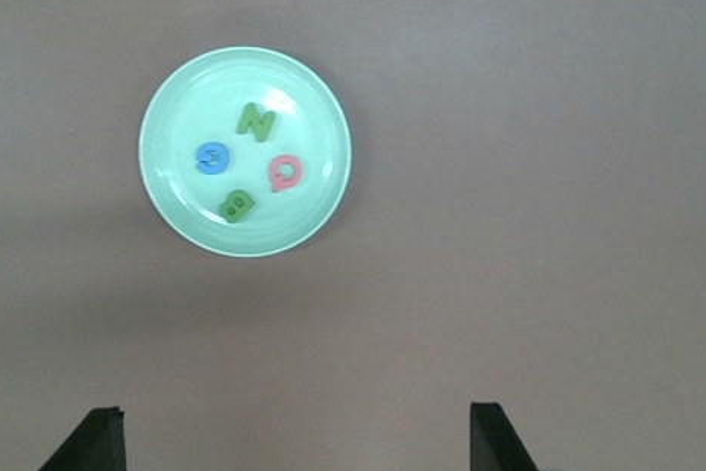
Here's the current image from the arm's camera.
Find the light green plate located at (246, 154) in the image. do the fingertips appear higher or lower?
Lower
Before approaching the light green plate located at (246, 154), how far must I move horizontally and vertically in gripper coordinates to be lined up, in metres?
0.072 metres to the left, 0.058 metres up
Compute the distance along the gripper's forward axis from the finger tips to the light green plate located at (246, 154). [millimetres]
About 420 millimetres
